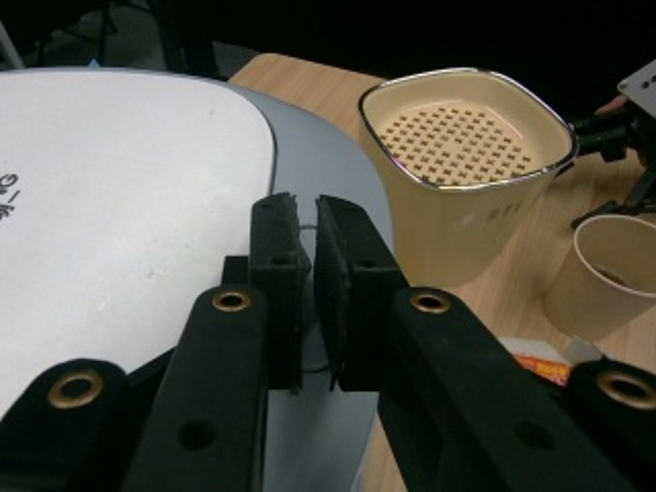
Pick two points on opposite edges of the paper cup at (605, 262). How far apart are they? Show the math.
Physical size ≈ 7.3 cm
Edges: (583, 224), (635, 315)
Size in the image = √((635 − 583)² + (315 − 224)²) = 105 px
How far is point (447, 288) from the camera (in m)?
0.398
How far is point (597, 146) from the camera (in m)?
0.431
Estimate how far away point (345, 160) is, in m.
0.142
